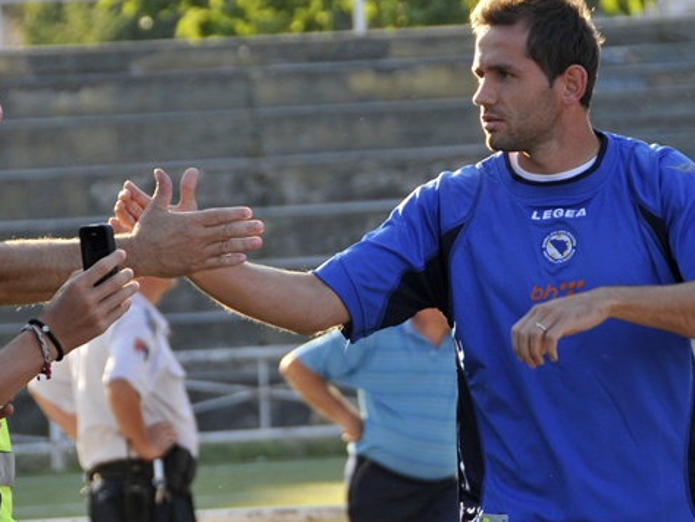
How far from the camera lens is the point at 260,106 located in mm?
35522

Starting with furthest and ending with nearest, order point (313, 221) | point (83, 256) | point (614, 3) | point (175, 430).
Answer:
point (614, 3) > point (313, 221) > point (175, 430) > point (83, 256)

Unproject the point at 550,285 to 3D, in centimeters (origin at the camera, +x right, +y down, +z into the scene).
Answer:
(50, 6, 861)

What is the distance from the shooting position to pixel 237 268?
8597mm

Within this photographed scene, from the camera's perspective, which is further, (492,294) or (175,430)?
(175,430)

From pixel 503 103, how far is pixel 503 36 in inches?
8.3

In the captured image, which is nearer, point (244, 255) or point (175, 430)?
point (244, 255)

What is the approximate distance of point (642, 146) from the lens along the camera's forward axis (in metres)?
8.91

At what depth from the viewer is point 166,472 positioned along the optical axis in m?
14.4

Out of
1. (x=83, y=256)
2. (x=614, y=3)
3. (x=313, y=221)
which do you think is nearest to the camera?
(x=83, y=256)

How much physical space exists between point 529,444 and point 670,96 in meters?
27.3

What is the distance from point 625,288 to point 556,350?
0.27 m

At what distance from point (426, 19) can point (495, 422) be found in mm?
39643

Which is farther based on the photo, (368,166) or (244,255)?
(368,166)

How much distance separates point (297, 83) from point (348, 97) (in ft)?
1.87

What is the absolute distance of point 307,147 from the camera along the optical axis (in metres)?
34.9

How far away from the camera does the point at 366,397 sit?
15.0 m

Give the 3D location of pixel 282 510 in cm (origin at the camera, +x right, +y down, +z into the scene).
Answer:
(-29, 112, 1562)

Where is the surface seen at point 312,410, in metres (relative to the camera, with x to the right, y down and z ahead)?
(-0.31, 1.30, 30.18)

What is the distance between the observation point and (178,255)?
829cm

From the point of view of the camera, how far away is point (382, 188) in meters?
33.9

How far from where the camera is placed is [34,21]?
72653mm

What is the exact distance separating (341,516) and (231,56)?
68.7ft
